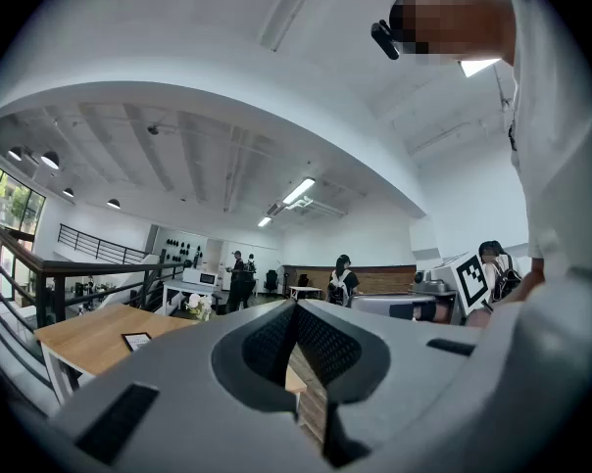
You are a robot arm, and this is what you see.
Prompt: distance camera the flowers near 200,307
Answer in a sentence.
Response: The flowers near 200,307 is at a depth of 0.7m.

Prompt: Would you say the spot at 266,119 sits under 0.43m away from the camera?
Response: no

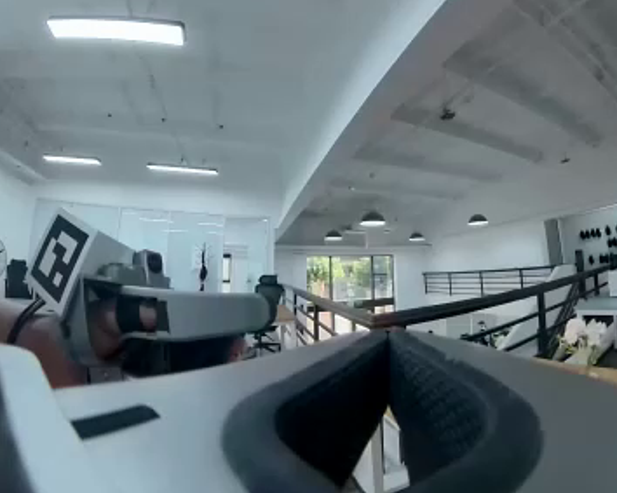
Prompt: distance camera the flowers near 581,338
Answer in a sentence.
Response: The flowers near 581,338 is at a depth of 0.5m.

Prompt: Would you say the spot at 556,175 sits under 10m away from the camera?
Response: yes

